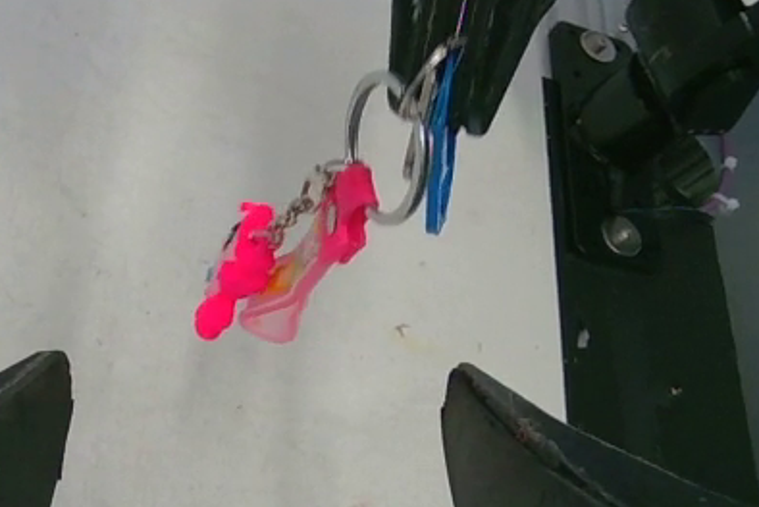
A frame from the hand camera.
- For the blue-headed key at (440,176) to end up at the bright pink plastic keys at (280,266), does it shift right or left?
- left
- To get to the bright pink plastic keys at (280,266), does the blue-headed key at (440,176) need to travel up or down in the frame?
- down
- Would the fingertips stop short of the blue-headed key at (440,176) with the gripper advancing 3 cm?
- yes
